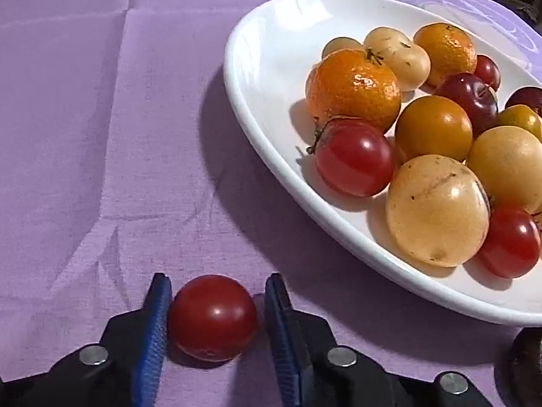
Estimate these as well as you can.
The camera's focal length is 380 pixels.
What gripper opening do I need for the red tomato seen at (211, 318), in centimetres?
3 cm
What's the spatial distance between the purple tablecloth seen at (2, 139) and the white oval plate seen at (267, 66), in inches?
6 in
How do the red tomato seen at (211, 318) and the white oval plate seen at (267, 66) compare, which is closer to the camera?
The red tomato
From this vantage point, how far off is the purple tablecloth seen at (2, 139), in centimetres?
18 cm
